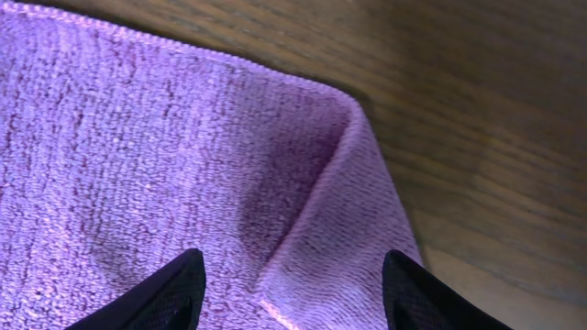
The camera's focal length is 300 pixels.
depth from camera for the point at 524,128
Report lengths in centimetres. Its depth is about 13.6 cm.
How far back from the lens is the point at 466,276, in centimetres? 13.8 cm or so.
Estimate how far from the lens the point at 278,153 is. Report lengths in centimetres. Estimated at 12.6 cm.
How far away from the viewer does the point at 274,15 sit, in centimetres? Approximately 12.3 cm.
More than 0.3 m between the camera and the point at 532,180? no
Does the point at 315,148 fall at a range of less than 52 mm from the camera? no
